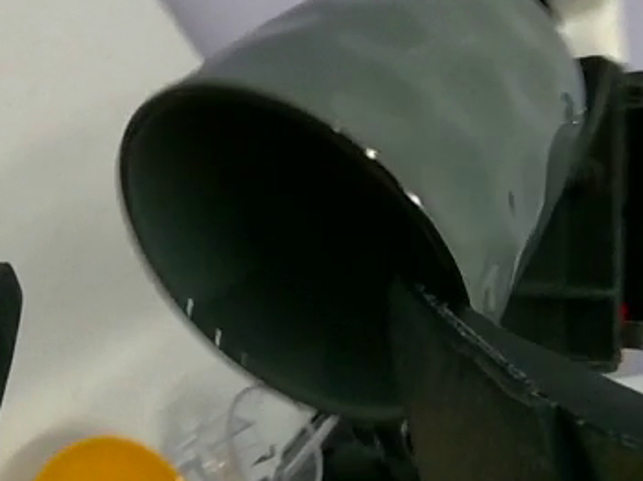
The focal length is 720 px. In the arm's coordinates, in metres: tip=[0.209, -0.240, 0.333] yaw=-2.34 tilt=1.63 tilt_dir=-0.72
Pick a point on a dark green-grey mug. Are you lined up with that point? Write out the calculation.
Dark green-grey mug: at (384, 135)
Going straight down, the gripper lands at: (202, 285)
Offset right in the image ~ -0.001 m
Offset up in the image ~ 0.002 m
Image right, in the arm's axes = (cos(yaw), sin(yaw)) = (cos(-2.34), sin(-2.34)) = (-0.696, -0.718)
Image up, in the arm's axes = (-sin(yaw), cos(yaw)) = (0.718, -0.696)
Move = offset right * image right + offset up * image up = -0.001 * (-0.696, -0.718) + 0.002 * (0.718, -0.696) = (0.002, -0.001) m
Target = tip + move = (0.209, -0.240) + (0.002, -0.001) = (0.211, -0.241) m
Distance to move = sqrt(0.002**2 + (-0.001)**2) = 0.002 m
Lined up (within 0.02 m)? 0.002 < 0.02, so yes
